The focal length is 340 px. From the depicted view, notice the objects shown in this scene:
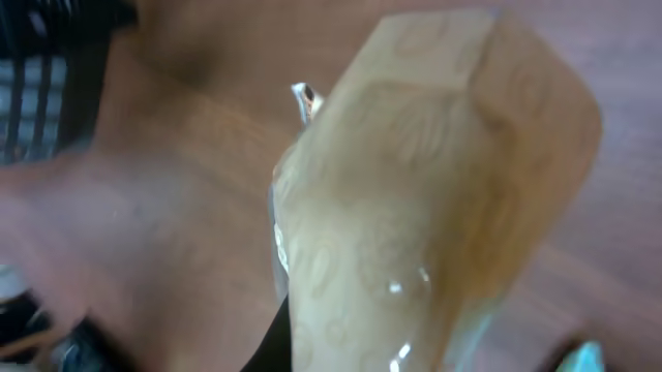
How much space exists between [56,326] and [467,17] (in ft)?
2.363

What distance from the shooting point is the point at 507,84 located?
213 millimetres

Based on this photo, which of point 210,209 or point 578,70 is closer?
point 578,70

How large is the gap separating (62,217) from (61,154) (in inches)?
3.80

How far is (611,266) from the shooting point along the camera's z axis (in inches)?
7.78

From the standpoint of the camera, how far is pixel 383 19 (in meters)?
0.246

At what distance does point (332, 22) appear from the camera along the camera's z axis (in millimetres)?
265

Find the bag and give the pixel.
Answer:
(414, 207)

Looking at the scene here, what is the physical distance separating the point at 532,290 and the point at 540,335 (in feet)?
0.099

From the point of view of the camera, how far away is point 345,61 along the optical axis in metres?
0.263

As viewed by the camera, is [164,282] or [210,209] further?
[164,282]

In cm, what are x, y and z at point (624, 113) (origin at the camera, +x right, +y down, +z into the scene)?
(16.7, -4.0, 18.8)

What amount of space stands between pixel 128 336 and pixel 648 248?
54.8cm

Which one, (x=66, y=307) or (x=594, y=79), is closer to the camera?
(x=594, y=79)

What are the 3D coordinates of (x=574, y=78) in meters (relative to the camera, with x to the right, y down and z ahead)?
(0.146, -0.063, 0.197)

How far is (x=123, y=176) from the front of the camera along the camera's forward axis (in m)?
0.416

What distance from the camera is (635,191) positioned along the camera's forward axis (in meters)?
0.189

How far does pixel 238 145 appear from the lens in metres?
0.323
